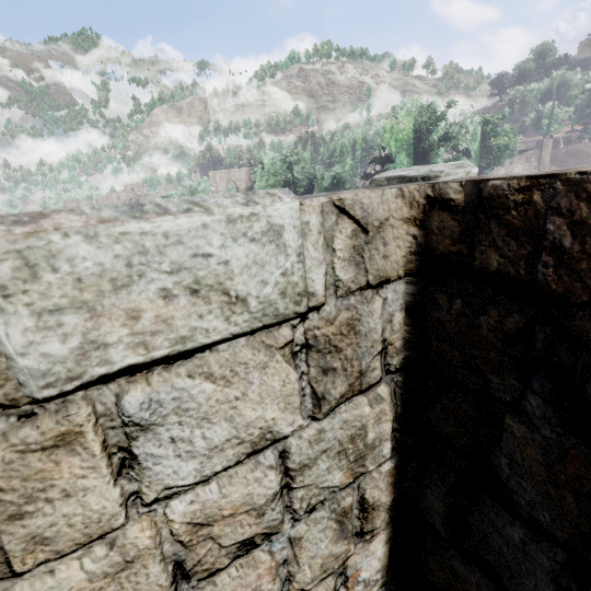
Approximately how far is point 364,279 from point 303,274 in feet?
0.99

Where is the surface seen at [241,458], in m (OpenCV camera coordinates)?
(-0.18, 0.53, 1.10)

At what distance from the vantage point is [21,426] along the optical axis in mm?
745

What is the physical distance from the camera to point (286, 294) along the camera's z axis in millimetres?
1032

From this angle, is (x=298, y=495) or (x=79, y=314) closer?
(x=79, y=314)

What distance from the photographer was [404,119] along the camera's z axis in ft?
110

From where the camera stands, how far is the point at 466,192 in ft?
3.82

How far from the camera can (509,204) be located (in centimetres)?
107

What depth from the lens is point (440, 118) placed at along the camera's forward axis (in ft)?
107

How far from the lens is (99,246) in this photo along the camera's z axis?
2.42ft

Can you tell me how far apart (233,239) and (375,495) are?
1364 millimetres

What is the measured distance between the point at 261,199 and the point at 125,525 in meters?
0.97

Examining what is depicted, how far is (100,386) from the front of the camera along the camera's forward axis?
2.70 ft

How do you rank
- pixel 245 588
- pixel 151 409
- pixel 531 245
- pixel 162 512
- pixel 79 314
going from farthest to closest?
pixel 245 588 → pixel 531 245 → pixel 162 512 → pixel 151 409 → pixel 79 314

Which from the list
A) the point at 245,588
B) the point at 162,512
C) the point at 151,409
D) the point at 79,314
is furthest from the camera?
the point at 245,588

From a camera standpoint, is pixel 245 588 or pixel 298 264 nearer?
pixel 298 264

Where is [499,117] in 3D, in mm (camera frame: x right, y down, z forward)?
(21669, -18815, 39194)

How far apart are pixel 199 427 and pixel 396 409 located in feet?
2.97

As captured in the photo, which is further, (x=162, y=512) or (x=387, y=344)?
(x=387, y=344)

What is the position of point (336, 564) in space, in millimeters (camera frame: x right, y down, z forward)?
(184, 1211, 1512)

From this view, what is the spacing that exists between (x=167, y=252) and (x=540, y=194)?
1.00 m

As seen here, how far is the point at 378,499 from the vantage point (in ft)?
5.22

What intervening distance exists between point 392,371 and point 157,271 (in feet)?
3.40
